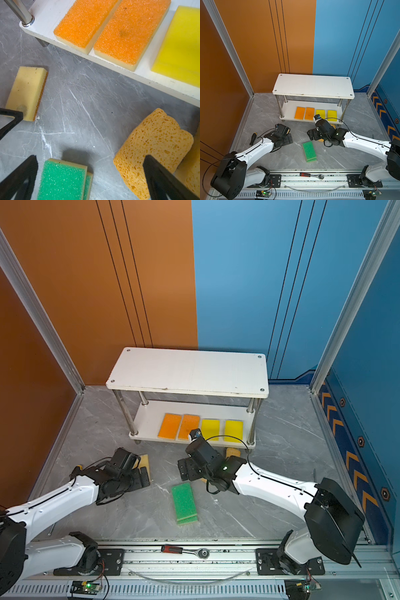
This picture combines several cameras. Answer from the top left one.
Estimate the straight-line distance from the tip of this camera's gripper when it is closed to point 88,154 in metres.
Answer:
0.13

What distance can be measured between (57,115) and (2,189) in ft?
0.60

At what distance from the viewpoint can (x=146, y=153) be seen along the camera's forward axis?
0.17 metres

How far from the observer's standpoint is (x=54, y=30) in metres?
0.18

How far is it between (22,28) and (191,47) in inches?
12.16

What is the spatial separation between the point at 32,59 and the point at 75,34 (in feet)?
0.58

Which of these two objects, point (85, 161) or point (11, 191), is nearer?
point (11, 191)

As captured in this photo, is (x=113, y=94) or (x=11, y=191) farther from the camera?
(x=113, y=94)

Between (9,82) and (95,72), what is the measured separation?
9.01 inches

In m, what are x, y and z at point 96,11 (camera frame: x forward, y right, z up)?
(0.181, -0.006, 0.136)

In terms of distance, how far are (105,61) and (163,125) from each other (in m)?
0.13

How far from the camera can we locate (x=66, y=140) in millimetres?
222

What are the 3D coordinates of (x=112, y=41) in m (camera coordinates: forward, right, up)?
(0.163, 0.017, 0.080)

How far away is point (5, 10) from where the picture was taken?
355 mm

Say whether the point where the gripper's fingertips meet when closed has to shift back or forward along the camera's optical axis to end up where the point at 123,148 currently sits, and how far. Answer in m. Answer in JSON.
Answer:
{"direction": "forward", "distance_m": 0.082}

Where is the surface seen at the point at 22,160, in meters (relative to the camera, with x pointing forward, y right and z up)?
(0.225, -0.160, -0.117)

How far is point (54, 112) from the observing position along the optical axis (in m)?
0.24

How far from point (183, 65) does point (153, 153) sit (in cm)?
11.5

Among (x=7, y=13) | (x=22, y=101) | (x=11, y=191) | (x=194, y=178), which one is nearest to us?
(x=11, y=191)

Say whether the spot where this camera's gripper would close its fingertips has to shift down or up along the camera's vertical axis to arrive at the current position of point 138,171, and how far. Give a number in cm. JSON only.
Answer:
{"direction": "down", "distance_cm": 4.6}

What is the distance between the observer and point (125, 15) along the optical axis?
0.559ft

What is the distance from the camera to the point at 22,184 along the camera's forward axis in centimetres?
7.4

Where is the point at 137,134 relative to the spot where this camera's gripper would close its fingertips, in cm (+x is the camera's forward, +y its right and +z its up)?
(8.4, 6.5, -0.1)

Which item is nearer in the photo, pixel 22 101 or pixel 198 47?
pixel 198 47

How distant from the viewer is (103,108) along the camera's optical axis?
0.23 metres

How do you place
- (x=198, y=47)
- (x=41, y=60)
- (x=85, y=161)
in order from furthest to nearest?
(x=41, y=60) → (x=85, y=161) → (x=198, y=47)

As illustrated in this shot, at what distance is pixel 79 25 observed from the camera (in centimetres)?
18.0
